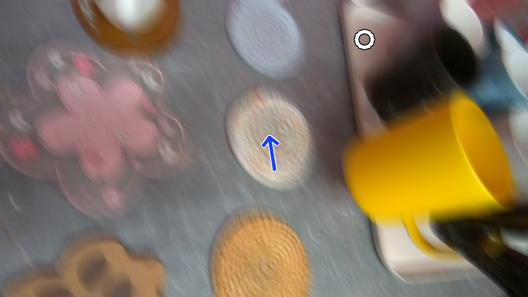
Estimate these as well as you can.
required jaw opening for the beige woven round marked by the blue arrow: 11 centimetres
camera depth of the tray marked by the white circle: 42 centimetres
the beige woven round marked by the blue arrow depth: 31 centimetres
